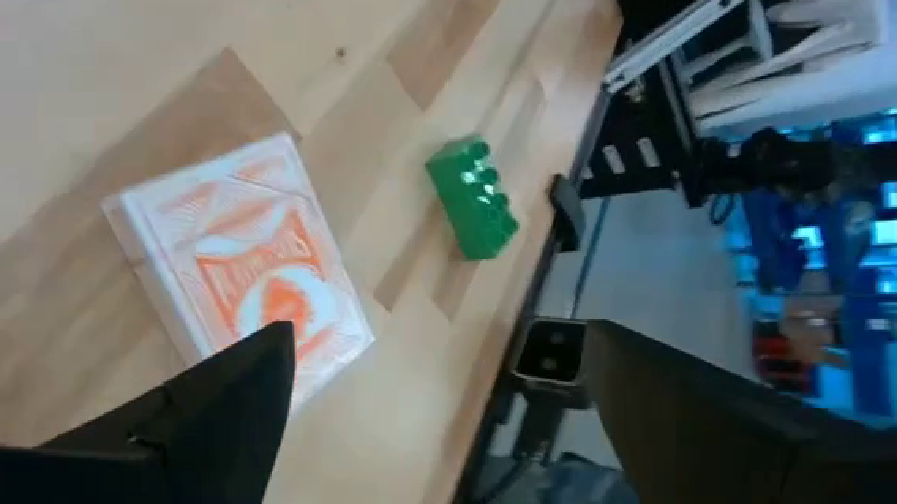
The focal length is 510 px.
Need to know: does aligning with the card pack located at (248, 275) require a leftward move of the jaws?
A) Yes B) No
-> A
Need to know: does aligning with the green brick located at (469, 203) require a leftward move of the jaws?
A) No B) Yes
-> A
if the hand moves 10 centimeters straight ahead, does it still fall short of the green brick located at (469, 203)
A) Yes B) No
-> A
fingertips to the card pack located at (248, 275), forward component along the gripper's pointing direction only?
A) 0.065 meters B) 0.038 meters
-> A
